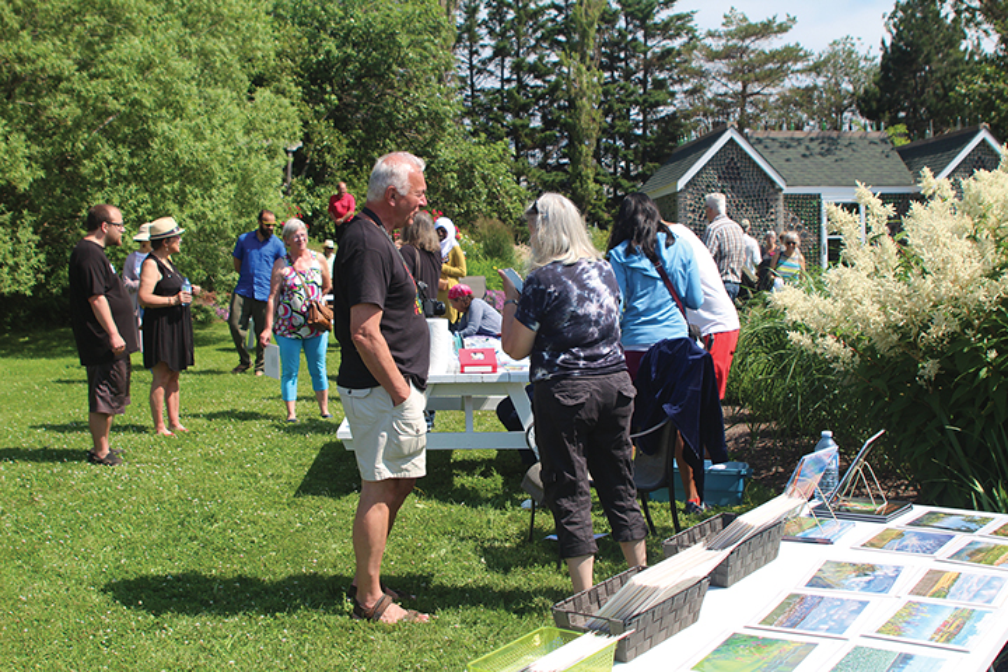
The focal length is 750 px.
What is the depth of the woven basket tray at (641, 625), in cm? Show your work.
Edge pixels: (554, 620), (709, 579)
Real size ≈ 35.8 cm
Size in pixels = √((709 - 554)² + (620 - 579)²) = 160 px
Depth = focal length · real size / size in pixels = 750 · 35.8 / 160 = 167.8 cm
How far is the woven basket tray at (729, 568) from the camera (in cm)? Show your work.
Edge pixels: (664, 555), (784, 523)
Real size ≈ 34.2 cm
Size in pixels = √((784 - 664)² + (555 - 523)²) = 124 px
Depth = focal length · real size / size in pixels = 750 · 34.2 / 124 = 206.9 cm
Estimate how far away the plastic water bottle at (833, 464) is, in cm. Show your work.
Edge pixels: (826, 429), (826, 498)
Real size ≈ 23.7 cm
Size in pixels = 498 - 429 = 69 px
Depth = focal length · real size / size in pixels = 750 · 23.7 / 69 = 257.6 cm
